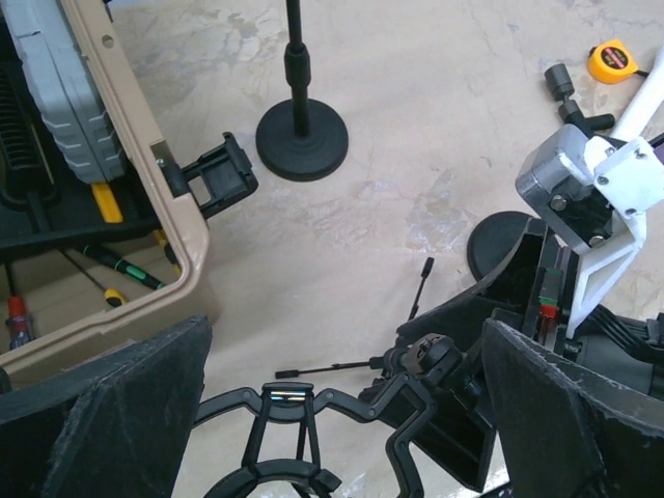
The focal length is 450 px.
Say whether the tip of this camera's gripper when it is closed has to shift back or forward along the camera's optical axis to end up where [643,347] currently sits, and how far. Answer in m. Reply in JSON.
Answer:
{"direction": "forward", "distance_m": 0.026}

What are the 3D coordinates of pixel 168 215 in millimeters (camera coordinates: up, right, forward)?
(23, -112, 320)

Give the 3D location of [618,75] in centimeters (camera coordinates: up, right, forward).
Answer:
(23.9, 39.3, 57.6)

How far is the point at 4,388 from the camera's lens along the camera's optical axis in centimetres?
19.2

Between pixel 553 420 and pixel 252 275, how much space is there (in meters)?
0.423

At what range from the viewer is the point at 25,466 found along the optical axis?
0.228ft

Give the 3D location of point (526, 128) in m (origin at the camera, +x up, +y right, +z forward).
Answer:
(0.158, 0.254, 0.562)

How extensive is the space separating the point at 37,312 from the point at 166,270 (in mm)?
127

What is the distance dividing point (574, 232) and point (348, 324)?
1.099 feet

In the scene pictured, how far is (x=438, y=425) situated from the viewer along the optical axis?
0.720 feet

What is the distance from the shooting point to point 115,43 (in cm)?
37.3

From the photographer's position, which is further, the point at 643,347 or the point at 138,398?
the point at 643,347

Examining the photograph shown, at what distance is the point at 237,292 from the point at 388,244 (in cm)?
17.3

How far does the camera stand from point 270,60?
586 millimetres

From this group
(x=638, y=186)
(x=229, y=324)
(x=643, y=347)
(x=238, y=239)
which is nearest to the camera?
(x=638, y=186)

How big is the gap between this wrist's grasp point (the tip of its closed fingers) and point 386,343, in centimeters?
33.1

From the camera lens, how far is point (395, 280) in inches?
19.29

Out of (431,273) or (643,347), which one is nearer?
(643,347)

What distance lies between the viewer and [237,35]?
0.599 metres

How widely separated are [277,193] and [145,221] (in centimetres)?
14.3

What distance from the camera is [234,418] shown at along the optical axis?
1.445ft

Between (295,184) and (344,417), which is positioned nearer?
(344,417)

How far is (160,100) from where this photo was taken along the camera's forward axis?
1.840 feet

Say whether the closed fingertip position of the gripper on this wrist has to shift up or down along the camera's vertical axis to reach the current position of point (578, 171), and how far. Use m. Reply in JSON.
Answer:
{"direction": "up", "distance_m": 0.053}

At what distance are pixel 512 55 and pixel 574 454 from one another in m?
0.644

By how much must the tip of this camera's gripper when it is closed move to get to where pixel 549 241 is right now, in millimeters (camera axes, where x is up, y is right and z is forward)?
(29, 100, 59)

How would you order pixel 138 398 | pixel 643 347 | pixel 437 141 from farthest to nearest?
pixel 437 141 > pixel 643 347 > pixel 138 398
